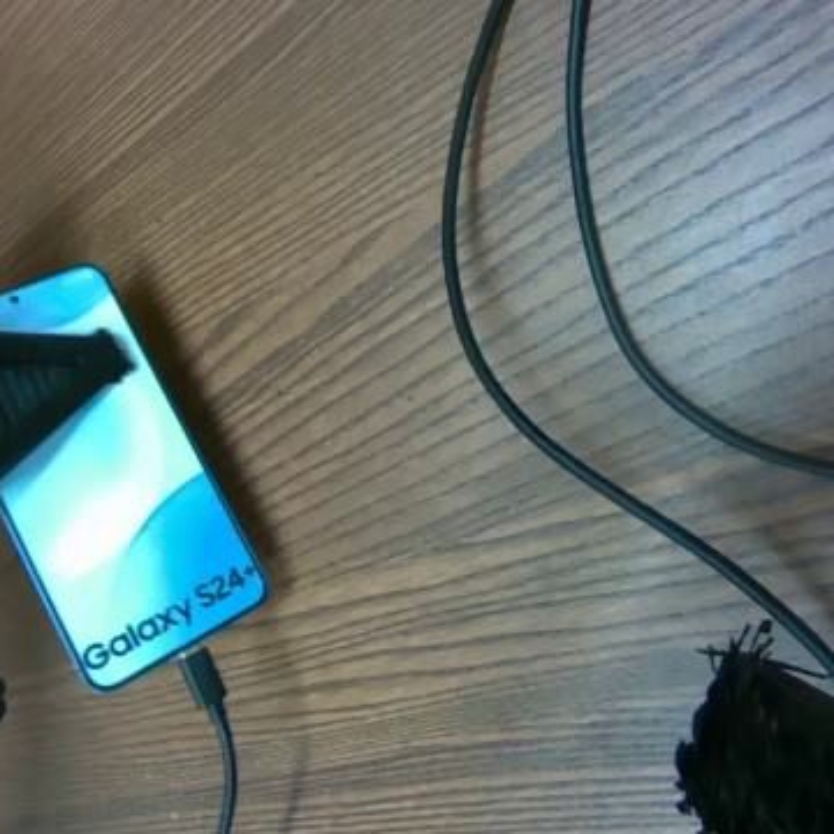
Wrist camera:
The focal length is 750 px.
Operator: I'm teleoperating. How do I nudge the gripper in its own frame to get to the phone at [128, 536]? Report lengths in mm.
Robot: Go 84 mm left, 92 mm down and 171 mm forward.
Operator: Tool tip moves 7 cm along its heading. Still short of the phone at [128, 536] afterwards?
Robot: Yes
